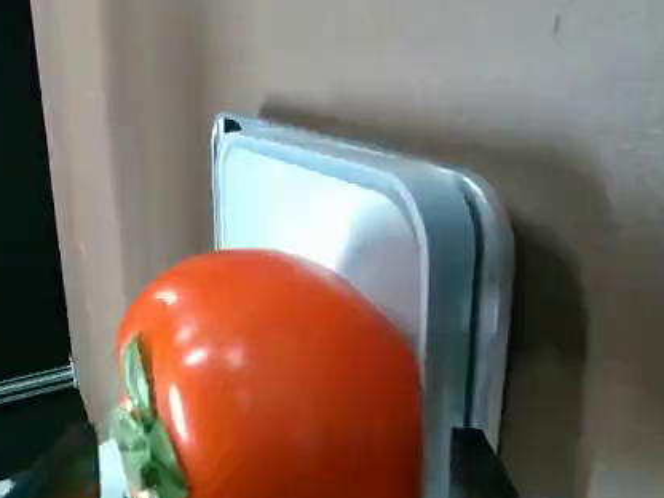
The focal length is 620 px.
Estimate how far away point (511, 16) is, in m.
0.159
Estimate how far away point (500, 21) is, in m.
0.162
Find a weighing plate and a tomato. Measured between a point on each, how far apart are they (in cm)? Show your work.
Weighing plate: at (414, 230), depth: about 15.0 cm
Tomato: at (283, 379), depth: about 12.7 cm
Offset in the image plane: about 4.3 cm
Depth offset = 15.0 - 12.7 = 2.3 cm
Total distance = sqrt(offset in the image plane^2 + depth offset^2) = sqrt(4.3^2 + 2.3^2) = 4.9 cm
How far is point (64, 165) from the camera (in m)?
1.038
